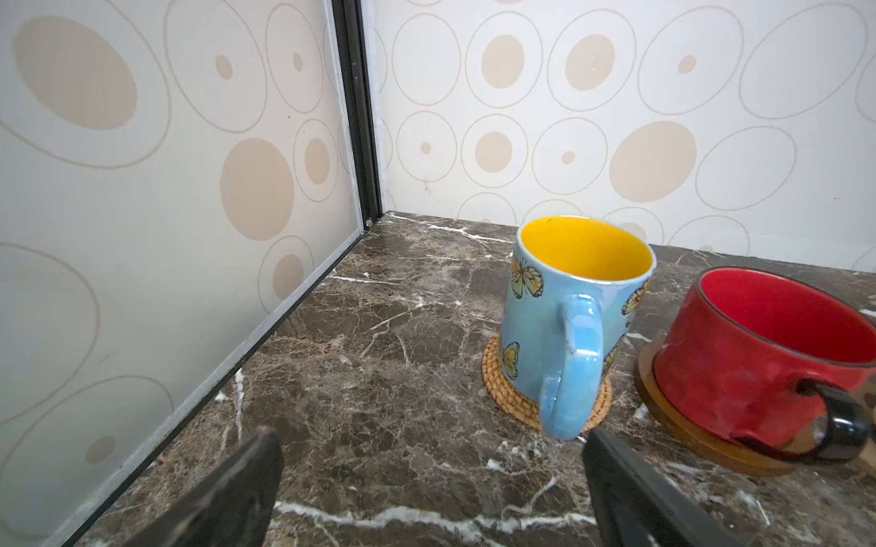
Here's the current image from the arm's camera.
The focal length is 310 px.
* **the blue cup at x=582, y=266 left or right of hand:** Right.
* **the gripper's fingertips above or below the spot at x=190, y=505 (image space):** Above.
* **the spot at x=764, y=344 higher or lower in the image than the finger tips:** Higher.
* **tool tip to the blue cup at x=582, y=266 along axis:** 15.2 centimeters.
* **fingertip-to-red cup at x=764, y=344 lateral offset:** 18.7 centimeters right.
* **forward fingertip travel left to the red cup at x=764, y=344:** 7.3 centimeters.
